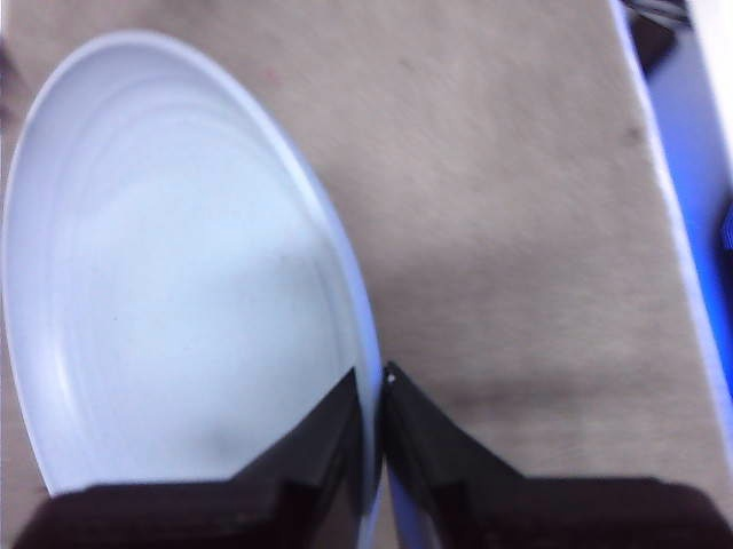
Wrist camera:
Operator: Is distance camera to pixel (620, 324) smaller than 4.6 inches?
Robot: No
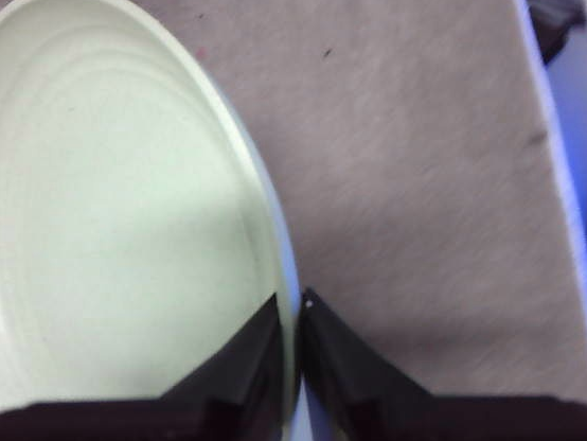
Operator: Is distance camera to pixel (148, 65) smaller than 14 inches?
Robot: Yes
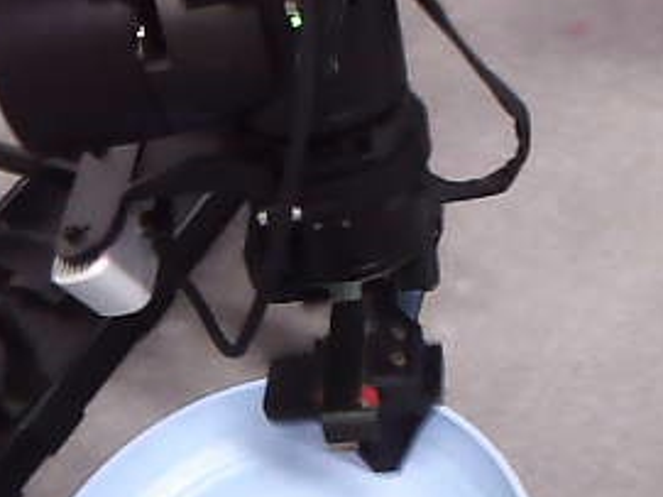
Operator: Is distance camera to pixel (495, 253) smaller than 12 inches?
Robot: No
